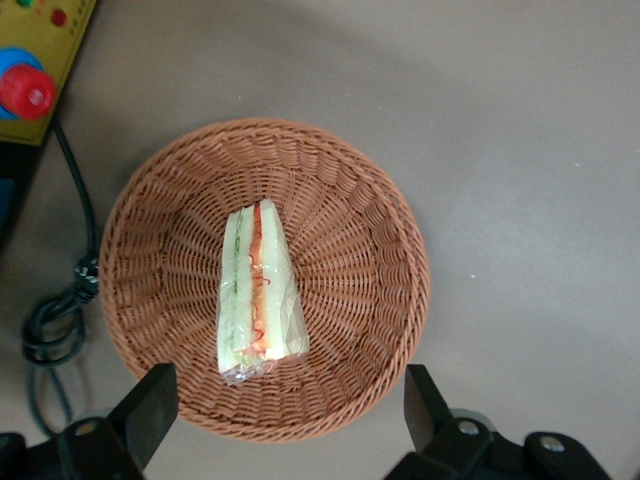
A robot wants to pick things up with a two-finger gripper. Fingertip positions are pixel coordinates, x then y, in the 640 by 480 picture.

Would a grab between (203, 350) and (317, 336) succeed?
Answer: Yes

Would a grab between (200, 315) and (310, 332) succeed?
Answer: Yes

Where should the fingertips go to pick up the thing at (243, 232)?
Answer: [[205, 329], [301, 309]]

